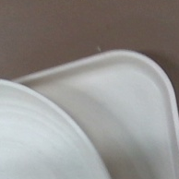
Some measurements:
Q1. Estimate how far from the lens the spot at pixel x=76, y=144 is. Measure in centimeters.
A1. 21.1cm

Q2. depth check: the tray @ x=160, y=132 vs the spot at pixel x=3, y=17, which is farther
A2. the spot at pixel x=3, y=17

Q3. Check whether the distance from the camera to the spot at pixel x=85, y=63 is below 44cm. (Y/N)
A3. Y

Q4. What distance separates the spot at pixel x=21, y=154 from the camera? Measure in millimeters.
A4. 225mm

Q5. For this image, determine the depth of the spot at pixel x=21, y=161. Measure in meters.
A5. 0.225m

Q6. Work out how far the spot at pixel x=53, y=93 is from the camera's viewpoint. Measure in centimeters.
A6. 22.8cm

